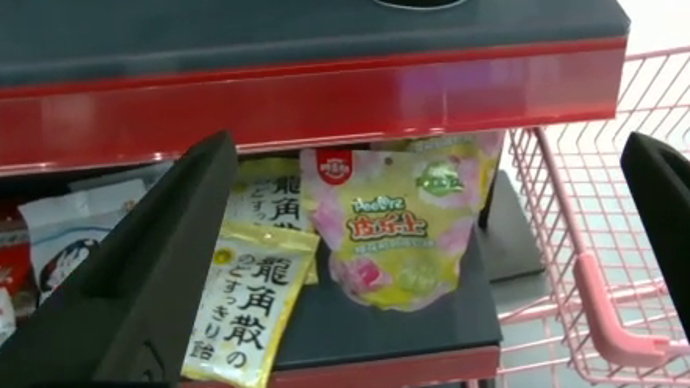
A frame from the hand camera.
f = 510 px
Question: Who's farther from the camera here, the point at 221,3 or the point at 215,365? Tell me briefly.
Answer: The point at 215,365.

Question: If I'm looking through this camera, how far away is the point at 407,32? Tell me briefly.
Answer: 0.231 m.

Question: Please compute the straight-line distance between the point at 222,11 and the point at 380,291. Tell me briefly.
Answer: Just about 0.371 m.

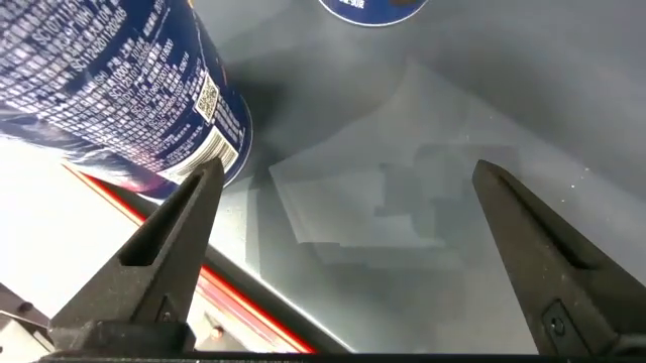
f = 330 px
Question: Who's farther from the camera here, the point at 197,204 or the point at 346,104? Tell me briefly.
Answer: The point at 346,104.

Question: If I'm looking through this camera, how far away is the point at 326,149? Tell me briefly.
Answer: 0.157 m.

Question: Please compute the straight-line distance between the point at 31,92 and the point at 346,104. Tell me briefly.
Answer: Just about 0.120 m.

